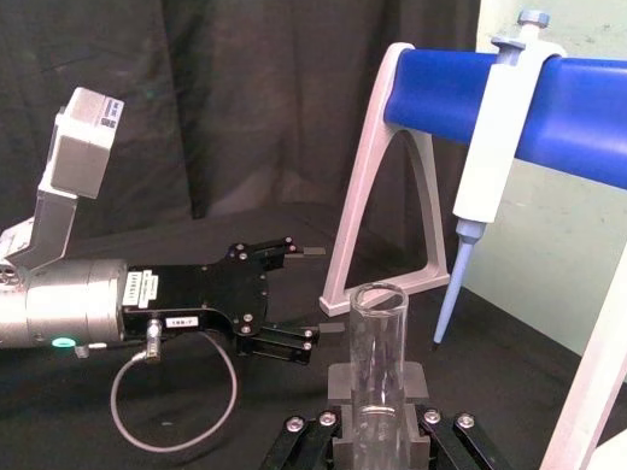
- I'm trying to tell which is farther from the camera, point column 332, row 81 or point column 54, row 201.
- Point column 332, row 81
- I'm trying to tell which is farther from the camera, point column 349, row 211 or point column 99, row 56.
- Point column 99, row 56
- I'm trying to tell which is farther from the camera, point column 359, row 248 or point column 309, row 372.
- Point column 359, row 248
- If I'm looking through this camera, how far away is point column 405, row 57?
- 43.1 cm
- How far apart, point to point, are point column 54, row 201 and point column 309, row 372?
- 26.0 cm
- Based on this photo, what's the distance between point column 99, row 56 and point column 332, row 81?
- 34.4 cm
